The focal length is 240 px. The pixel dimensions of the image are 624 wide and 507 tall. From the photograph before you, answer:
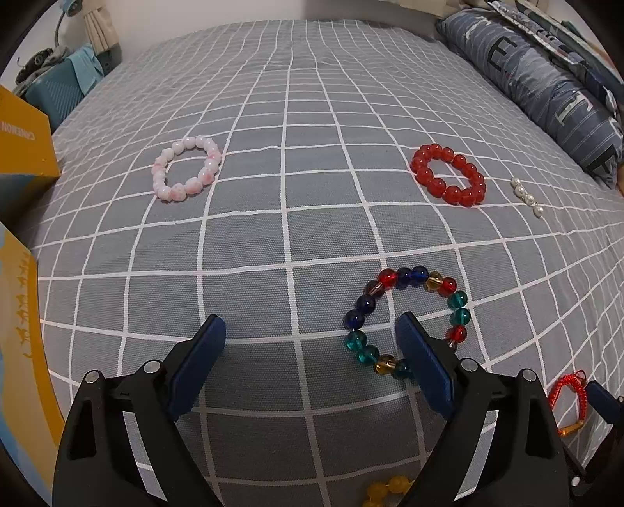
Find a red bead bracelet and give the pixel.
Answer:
(437, 183)

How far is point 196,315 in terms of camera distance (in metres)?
0.107

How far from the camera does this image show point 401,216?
0.464 ft

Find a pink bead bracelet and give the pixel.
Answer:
(205, 176)

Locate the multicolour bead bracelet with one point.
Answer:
[419, 274]

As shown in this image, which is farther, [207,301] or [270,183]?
[270,183]

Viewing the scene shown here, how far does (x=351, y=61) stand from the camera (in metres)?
0.391

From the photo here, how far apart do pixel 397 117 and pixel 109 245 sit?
0.996 ft

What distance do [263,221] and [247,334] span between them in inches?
2.58

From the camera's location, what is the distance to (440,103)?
28.6 centimetres

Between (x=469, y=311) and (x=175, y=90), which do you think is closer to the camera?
(x=469, y=311)

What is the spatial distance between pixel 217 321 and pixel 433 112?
1.136 ft

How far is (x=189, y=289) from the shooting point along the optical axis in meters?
0.113

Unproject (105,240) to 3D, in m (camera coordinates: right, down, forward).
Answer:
(-0.150, -0.012, 0.127)

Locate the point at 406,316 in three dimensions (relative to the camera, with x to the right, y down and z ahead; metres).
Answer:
(0.043, 0.027, 0.099)

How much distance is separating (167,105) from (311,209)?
0.324 metres

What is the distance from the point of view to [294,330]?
10.6 cm

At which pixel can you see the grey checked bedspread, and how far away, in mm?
[296,242], 130 mm

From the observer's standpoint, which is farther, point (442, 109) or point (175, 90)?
point (175, 90)

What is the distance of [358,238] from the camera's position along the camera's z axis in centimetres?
13.2

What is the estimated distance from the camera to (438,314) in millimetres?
111
